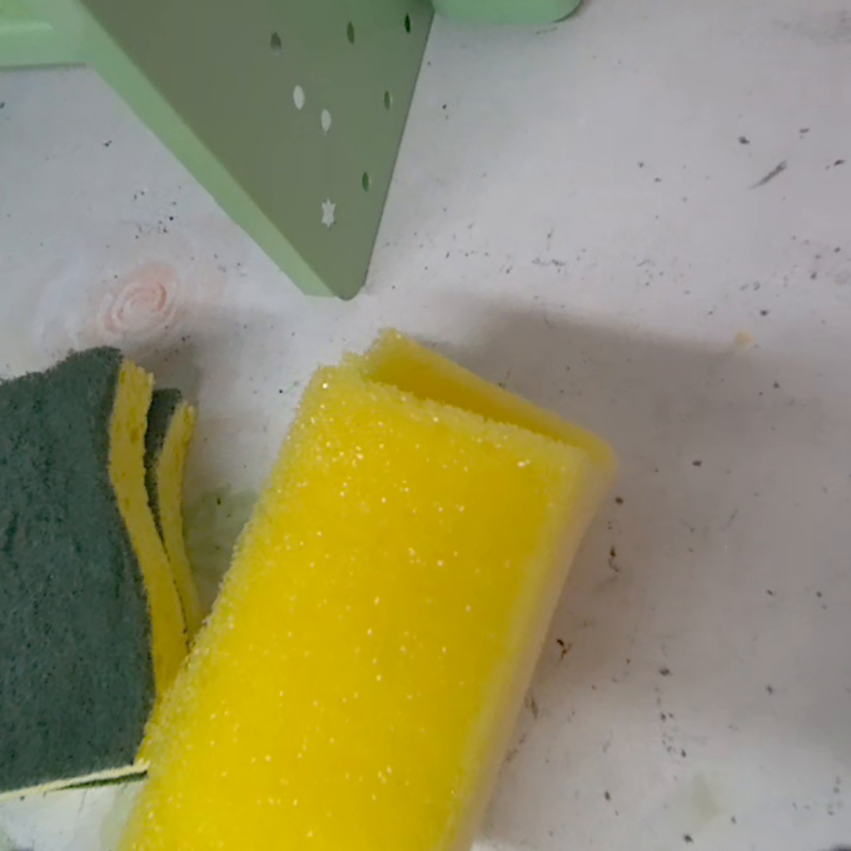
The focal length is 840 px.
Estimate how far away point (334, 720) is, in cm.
17.5
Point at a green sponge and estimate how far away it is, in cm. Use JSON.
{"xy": [46, 576], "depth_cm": 23.1}
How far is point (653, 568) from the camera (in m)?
0.228
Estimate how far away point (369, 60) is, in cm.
27.5
